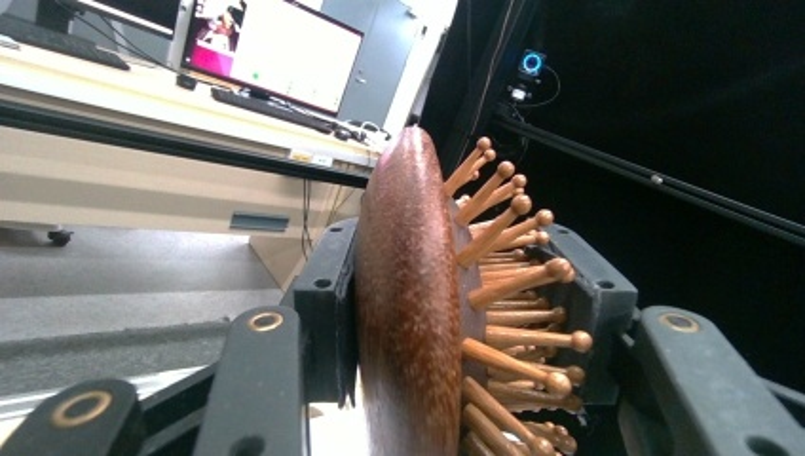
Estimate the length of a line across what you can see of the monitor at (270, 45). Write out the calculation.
Real span ≈ 58.8 cm
Edge pixels: (192, 22), (350, 70)
Apparent span = sqrt((350 - 192)^2 + (70 - 22)^2) = 165 px
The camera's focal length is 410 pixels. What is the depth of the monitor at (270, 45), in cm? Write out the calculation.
Distance from the camera = focal length * real span / apparent span = 410 * 58.8 / 165 = 146.1 cm
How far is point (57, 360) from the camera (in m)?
1.096
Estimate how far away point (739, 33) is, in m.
0.987
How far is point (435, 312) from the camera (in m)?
0.067
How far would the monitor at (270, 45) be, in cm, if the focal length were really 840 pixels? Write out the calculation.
Distance from the camera = focal length * real span / apparent span = 840 * 58.8 / 165 = 299.3 cm
